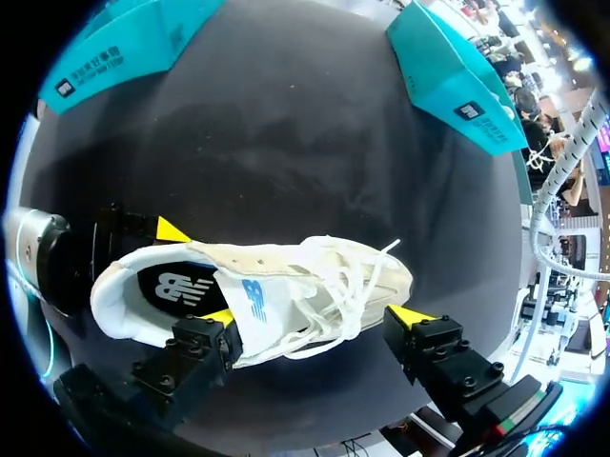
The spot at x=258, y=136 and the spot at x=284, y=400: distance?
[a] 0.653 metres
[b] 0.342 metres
b

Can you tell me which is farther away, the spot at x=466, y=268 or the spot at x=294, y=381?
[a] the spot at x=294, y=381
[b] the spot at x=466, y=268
b

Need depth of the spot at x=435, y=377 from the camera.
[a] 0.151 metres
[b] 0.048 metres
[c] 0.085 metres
b

